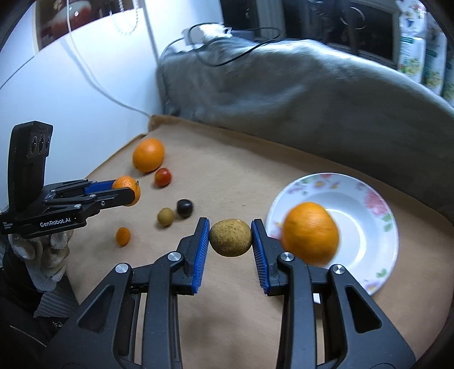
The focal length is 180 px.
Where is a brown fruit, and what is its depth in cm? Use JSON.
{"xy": [230, 237], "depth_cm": 10.4}
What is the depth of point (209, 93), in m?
0.333
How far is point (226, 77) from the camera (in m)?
0.281
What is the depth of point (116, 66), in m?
0.305
